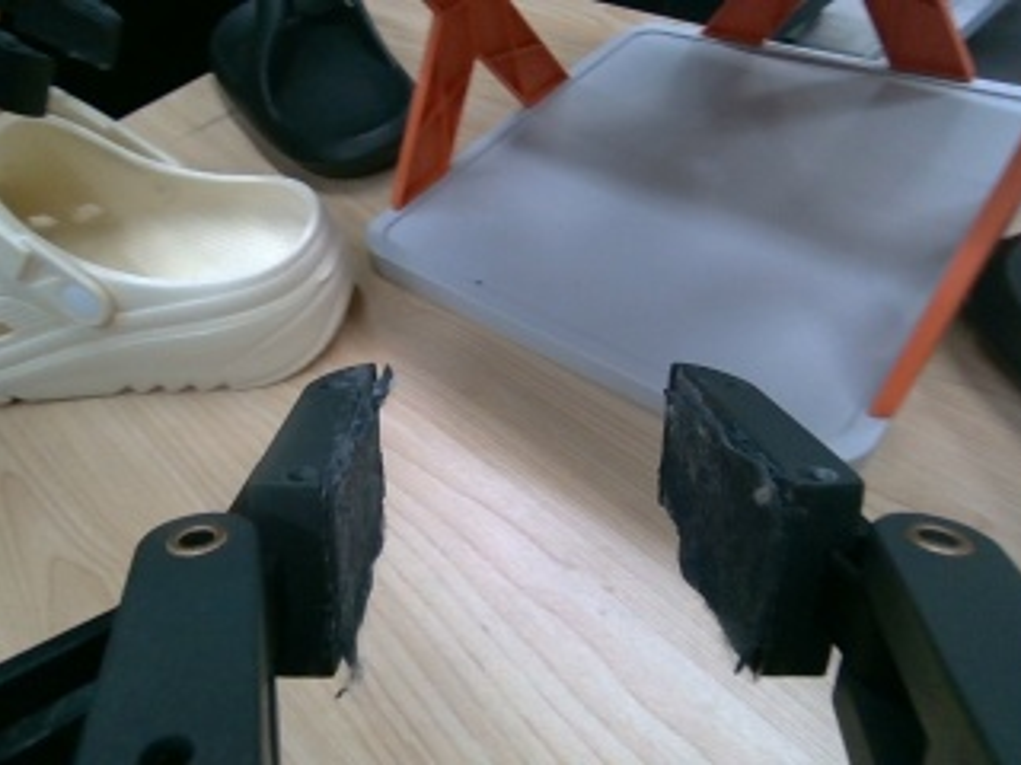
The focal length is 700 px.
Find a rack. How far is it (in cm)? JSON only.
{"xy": [751, 205], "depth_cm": 31.2}
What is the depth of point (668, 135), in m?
0.36
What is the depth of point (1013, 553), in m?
0.21
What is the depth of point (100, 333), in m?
0.29
